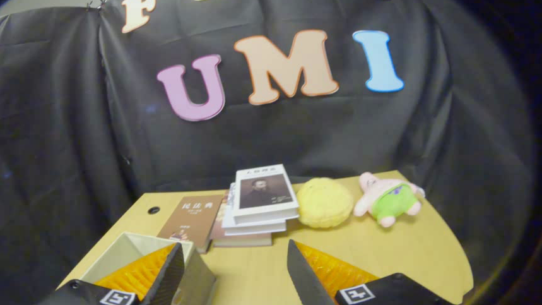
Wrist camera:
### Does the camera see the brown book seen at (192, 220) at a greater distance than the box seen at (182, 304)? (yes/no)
yes

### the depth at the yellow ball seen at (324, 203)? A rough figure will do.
~53 centimeters

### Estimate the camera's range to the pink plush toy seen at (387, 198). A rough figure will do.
~49 centimeters

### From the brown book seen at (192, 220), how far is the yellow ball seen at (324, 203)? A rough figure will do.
~40 centimeters

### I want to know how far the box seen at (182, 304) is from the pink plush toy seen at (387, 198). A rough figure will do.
~55 centimeters

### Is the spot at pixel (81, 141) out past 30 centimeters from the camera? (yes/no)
yes

